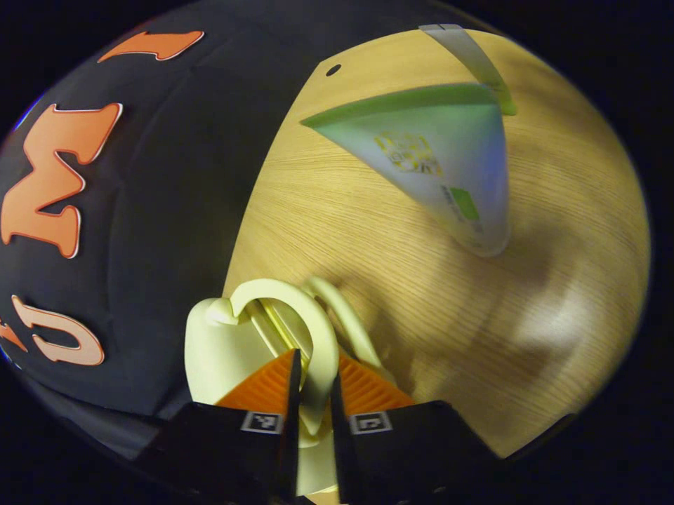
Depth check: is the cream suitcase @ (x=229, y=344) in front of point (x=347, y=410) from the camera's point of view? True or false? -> False.
